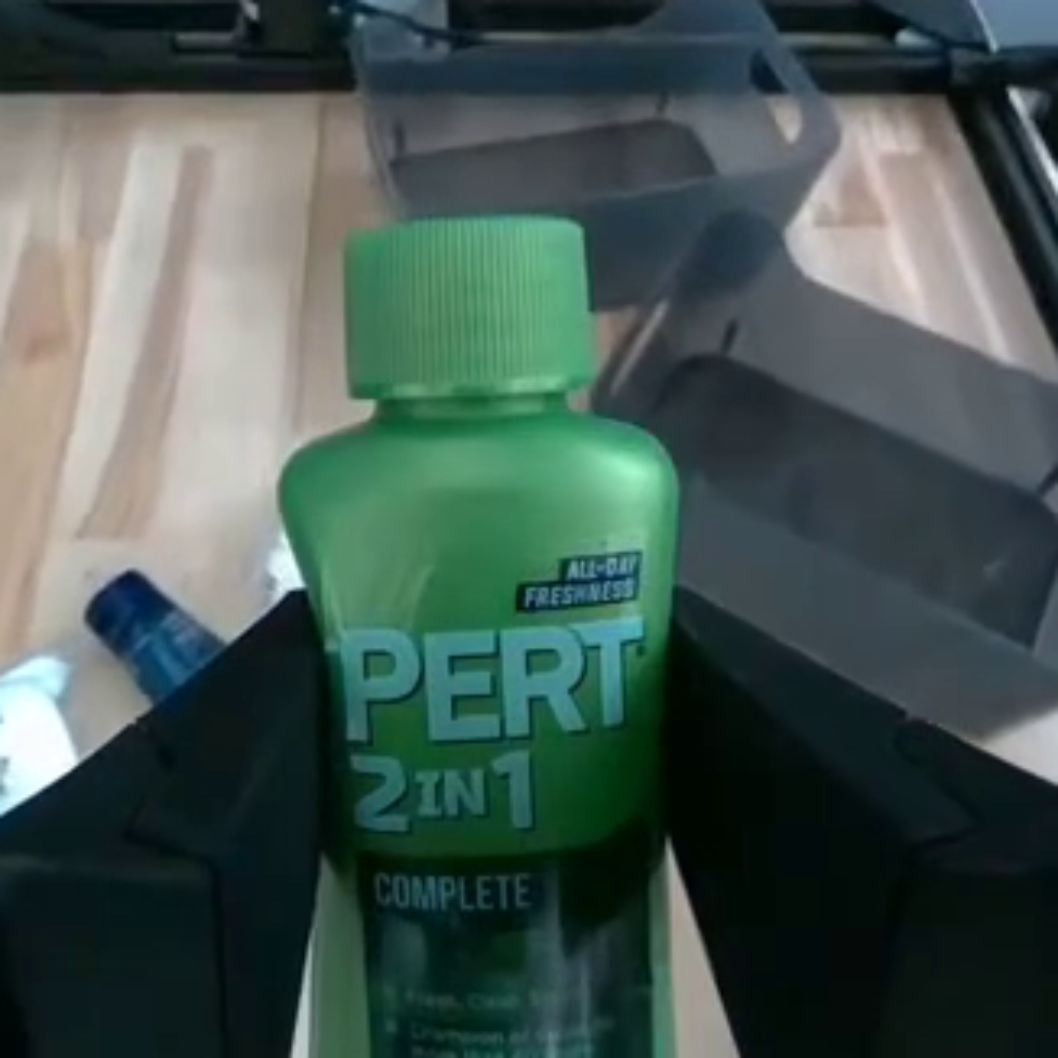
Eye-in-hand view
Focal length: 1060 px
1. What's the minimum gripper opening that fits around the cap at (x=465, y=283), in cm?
1.5 cm
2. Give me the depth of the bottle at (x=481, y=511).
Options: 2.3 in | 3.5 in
3.5 in
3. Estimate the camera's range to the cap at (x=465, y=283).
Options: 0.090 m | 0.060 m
0.090 m
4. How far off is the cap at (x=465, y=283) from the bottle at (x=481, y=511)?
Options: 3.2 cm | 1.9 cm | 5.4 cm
1.9 cm
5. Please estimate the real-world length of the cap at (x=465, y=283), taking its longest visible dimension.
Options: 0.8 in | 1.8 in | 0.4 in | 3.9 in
0.8 in
